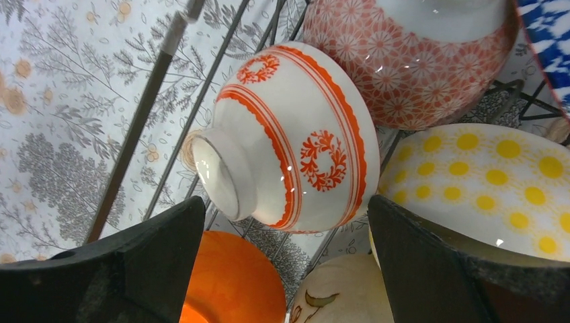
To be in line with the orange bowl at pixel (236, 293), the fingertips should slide 3.6 cm to the left.
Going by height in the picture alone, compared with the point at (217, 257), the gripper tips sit higher.
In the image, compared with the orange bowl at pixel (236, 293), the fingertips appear higher.
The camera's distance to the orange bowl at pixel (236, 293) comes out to 20.5 cm.
